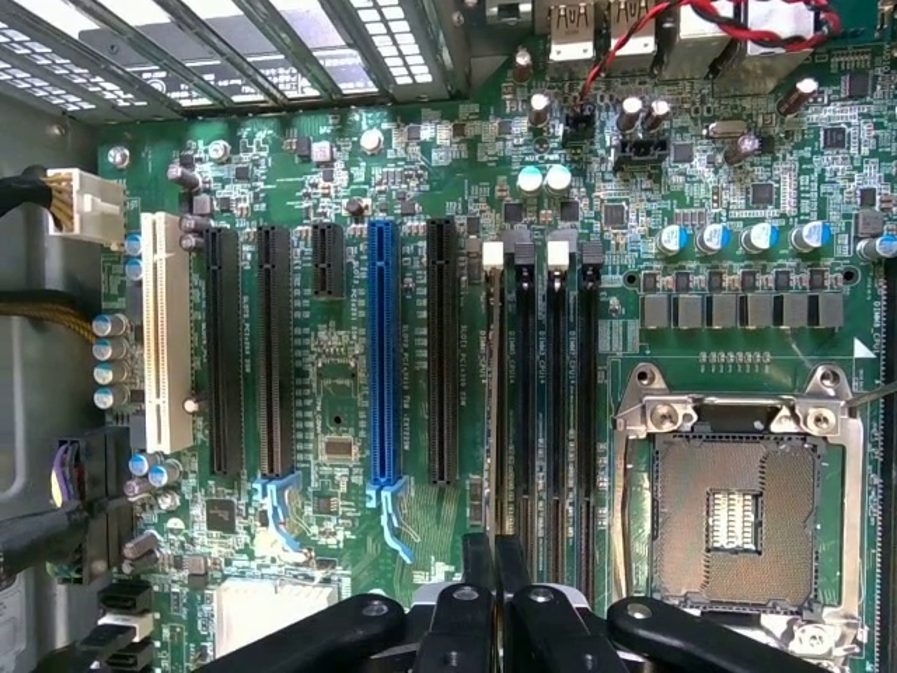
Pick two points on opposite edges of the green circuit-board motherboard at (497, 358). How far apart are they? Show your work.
True span ≈ 23.8 cm
Endpoints: (189, 358), (880, 358)
Span in the image = 880 - 189 = 691 px
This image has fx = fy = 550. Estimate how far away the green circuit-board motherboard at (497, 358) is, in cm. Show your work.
Distance from the camera = focal length × true span / span in the image = 550 × 23.8 / 691 = 18.9 cm
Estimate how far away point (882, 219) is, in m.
0.17
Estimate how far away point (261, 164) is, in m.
0.20
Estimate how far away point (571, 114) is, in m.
0.17
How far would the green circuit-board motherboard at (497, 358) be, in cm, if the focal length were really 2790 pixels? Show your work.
Distance from the camera = focal length × true span / span in the image = 2790 × 23.8 / 691 = 96.1 cm
